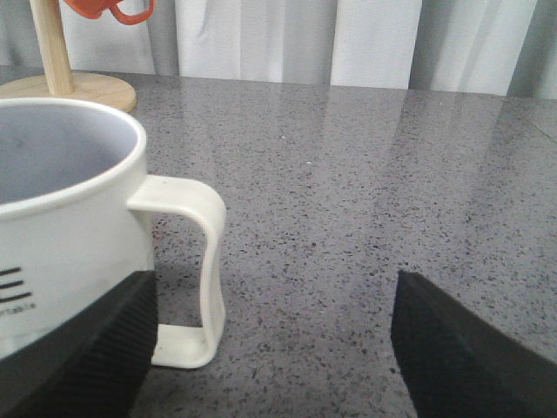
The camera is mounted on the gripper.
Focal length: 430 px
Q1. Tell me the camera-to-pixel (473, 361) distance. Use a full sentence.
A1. Relative to the camera, pixel (473, 361) sits at a depth of 76 mm.

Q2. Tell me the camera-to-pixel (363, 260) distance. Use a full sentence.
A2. Relative to the camera, pixel (363, 260) sits at a depth of 242 mm.

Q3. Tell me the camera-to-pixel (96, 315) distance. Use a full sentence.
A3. Relative to the camera, pixel (96, 315) sits at a depth of 87 mm.

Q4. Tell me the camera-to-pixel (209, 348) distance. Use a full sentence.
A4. Relative to the camera, pixel (209, 348) sits at a depth of 158 mm.

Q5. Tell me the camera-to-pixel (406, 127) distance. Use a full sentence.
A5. Relative to the camera, pixel (406, 127) sits at a depth of 417 mm.

